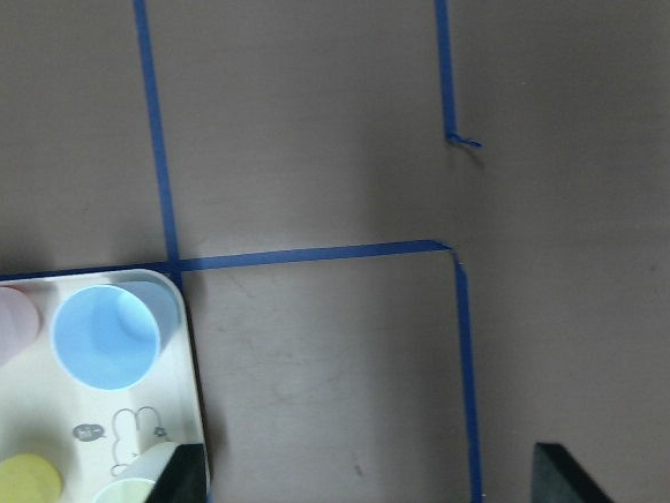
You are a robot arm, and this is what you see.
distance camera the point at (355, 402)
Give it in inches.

approx. 18 in

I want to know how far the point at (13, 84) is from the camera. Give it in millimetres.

approx. 437 mm

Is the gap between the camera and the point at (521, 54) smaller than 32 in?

yes

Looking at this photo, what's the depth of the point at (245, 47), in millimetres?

approx. 431 mm

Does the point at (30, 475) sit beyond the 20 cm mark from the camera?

yes

